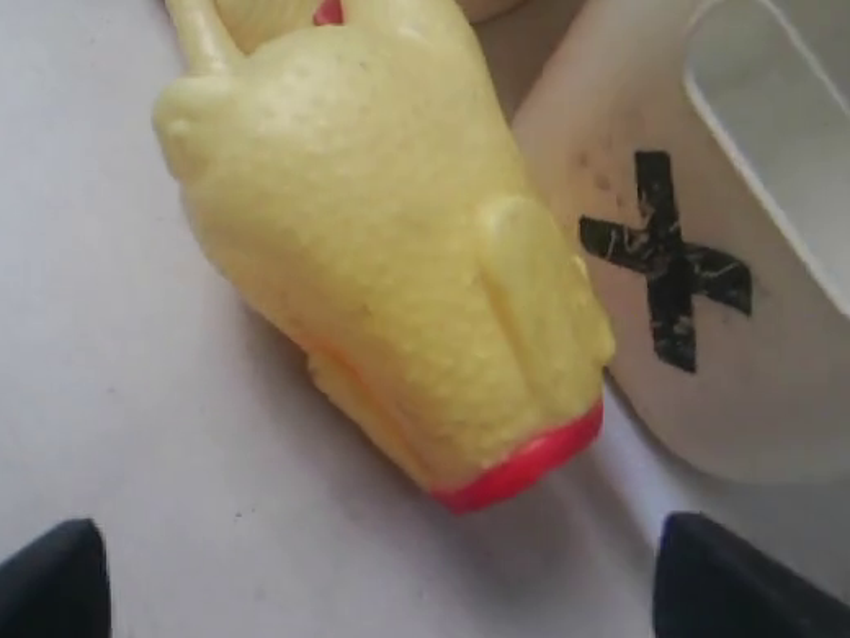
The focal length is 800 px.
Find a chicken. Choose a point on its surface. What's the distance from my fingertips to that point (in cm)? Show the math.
Where the fingertips would meet: at (379, 572), depth ≈ 12.0 cm
Chicken: at (344, 159), depth ≈ 17.0 cm
Forward = object depth − fingertip depth = 17.0 − 12.0 = 5.0 cm
Right of the fingertips ≈ -0.8 cm
Down from the fingertips ≈ -7.4 cm
Straight-line distance = √(forward² + right² + down²) = √(5.0² + (-0.8)² + (-7.4)²) = 9.0 cm
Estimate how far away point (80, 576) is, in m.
0.11
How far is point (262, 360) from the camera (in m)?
0.23
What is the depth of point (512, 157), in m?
0.19
